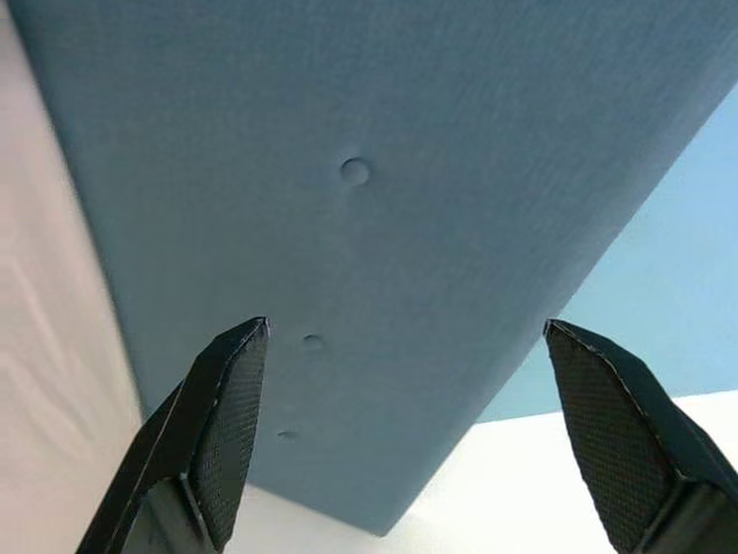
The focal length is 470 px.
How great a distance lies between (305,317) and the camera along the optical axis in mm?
474

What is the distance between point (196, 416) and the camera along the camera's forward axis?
2.86 inches

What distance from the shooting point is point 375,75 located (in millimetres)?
308

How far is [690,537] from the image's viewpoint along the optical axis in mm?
68

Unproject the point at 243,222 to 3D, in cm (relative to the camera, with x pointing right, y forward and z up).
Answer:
(-11.5, 42.2, 4.5)

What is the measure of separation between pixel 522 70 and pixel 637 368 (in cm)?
24.7

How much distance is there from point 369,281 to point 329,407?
21.5 cm

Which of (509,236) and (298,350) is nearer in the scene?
(509,236)

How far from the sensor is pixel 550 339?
108mm

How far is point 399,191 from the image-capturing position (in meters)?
0.355

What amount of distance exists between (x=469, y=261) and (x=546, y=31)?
170mm

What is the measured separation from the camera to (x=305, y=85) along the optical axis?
32.7cm

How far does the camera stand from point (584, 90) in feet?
0.914

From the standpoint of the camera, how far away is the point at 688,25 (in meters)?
0.248

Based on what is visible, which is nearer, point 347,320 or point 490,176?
point 490,176

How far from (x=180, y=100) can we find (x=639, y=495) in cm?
39.0

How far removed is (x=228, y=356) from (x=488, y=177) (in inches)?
10.92

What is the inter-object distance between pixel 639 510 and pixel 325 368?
1.498ft

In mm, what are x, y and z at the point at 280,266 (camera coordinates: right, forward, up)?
(-85, 441, 6)

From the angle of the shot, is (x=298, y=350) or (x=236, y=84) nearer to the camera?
(x=236, y=84)

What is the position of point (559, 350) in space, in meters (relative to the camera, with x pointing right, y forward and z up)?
(0.042, 0.104, -0.017)
